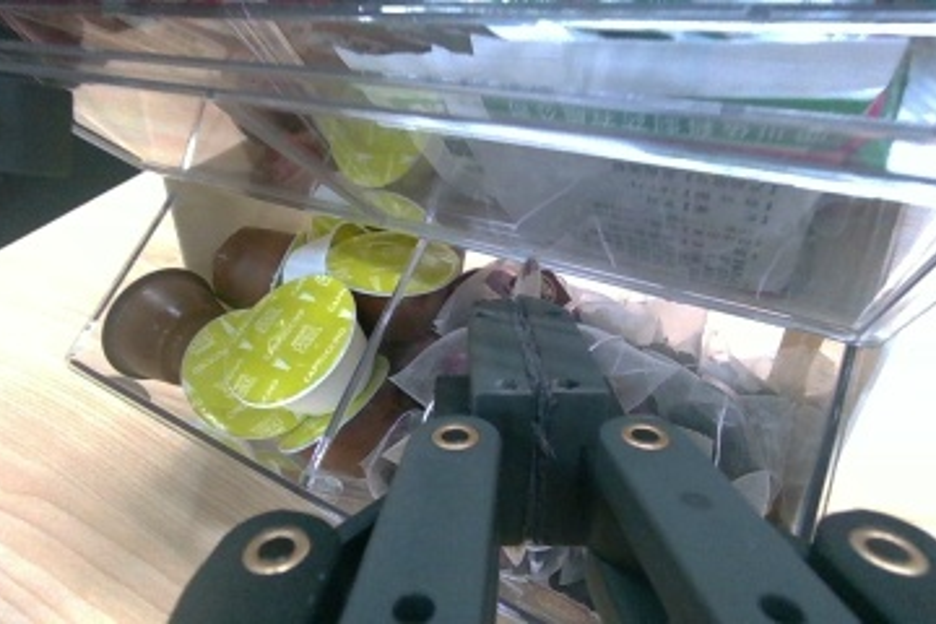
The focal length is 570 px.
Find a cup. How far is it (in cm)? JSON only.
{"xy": [162, 305], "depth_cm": 23.3}
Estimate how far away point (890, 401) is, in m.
0.260
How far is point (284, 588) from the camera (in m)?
0.049
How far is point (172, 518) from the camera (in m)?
0.254
